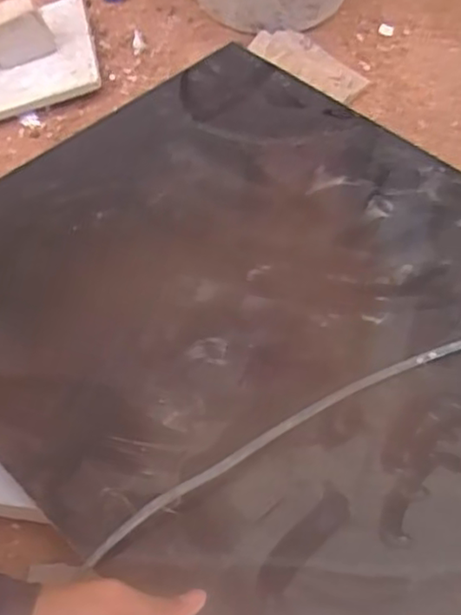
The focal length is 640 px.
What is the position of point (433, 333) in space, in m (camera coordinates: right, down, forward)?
(0.164, 0.022, 0.495)

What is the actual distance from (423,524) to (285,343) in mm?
181

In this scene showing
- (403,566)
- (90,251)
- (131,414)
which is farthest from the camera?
(90,251)

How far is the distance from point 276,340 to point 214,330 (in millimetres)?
51

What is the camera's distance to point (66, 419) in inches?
19.41

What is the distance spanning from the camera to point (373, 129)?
662mm

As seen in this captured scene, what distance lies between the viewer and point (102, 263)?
593 mm

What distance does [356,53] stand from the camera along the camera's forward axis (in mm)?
849

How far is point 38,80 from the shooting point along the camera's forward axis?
2.791ft

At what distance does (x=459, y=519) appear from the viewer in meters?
0.399

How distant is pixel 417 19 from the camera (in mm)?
860

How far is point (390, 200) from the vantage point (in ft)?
1.963

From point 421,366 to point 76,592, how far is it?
290 millimetres

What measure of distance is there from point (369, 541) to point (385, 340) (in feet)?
0.547

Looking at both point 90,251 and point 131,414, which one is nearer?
point 131,414

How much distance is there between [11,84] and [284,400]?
597 mm

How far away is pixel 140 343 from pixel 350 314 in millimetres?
173

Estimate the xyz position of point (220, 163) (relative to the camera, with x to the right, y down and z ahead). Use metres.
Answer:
(-0.006, -0.136, 0.664)

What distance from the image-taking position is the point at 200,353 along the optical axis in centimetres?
51.4

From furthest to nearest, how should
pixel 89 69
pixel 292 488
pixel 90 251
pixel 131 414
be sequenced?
pixel 89 69 > pixel 90 251 > pixel 131 414 > pixel 292 488

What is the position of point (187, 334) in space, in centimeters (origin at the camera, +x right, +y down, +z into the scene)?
(-3.3, 2.6, 52.5)

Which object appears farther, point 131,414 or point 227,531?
point 131,414

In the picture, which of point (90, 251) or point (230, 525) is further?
point (90, 251)
